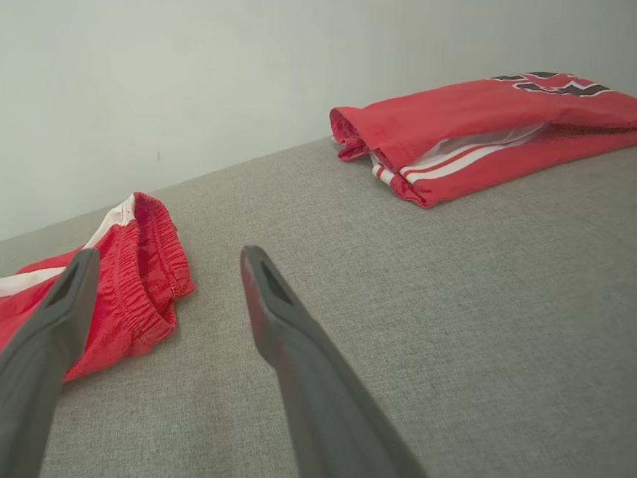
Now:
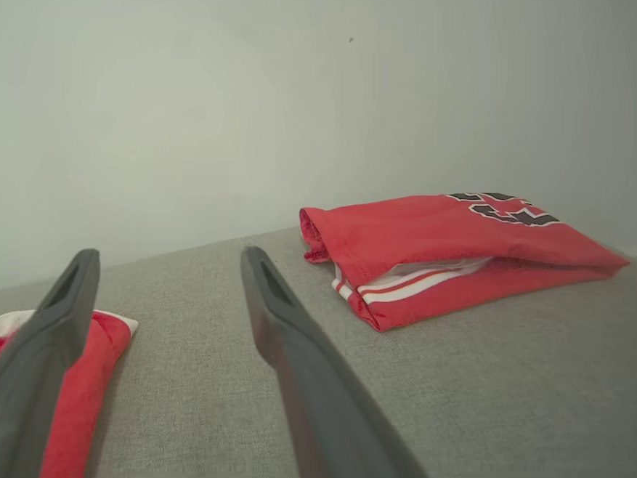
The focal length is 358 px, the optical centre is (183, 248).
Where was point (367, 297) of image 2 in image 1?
[410, 177]
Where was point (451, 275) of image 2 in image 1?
[498, 148]
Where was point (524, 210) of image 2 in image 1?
[571, 83]
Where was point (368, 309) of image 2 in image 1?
[412, 188]
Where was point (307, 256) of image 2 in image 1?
[341, 155]
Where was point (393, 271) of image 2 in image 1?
[437, 149]
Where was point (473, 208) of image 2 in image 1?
[517, 86]
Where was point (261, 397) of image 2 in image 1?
[308, 276]
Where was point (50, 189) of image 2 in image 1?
[66, 129]
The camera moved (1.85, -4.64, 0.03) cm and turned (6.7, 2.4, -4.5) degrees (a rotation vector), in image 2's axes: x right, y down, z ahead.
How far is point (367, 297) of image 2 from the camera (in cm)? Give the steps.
Match in image 1: (410, 177)
Lens distortion: small
Corrected for the turn = (410, 177) rotated by (-6.7, -2.4, 4.5) degrees = (390, 238)
Parallax in y = 238 - 297 = -59 px
Pixels from centre = 238 - 248 = -10 px
Depth = (focal length · move down - pixels from centre · move ahead) / parallax = (358 · (-4.64) - (-10) · 0.03) / (-59) = (-1661.12 - (-0.3)) / (-59) = -1660.82 / (-59) = 28.1 cm
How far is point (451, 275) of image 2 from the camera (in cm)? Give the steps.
Match in image 1: (498, 148)
Lens distortion: too large to triangulate
Estimated depth ≈ 27.2 cm
